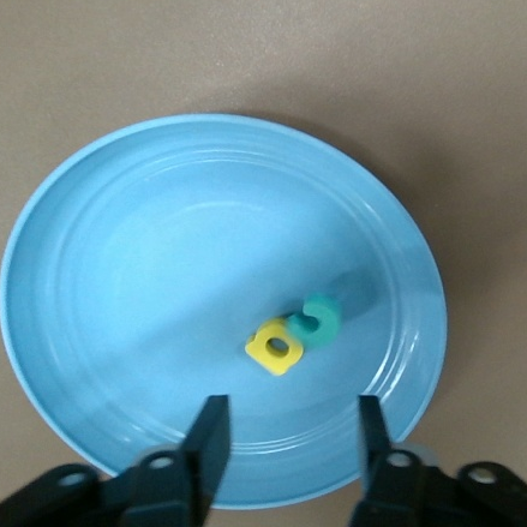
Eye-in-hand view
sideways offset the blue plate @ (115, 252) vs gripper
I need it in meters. left 0.085
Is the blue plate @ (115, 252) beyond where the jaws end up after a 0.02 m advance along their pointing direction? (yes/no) Yes.
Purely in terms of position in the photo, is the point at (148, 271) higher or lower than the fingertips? Higher.
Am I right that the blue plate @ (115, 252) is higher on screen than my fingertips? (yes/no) Yes.
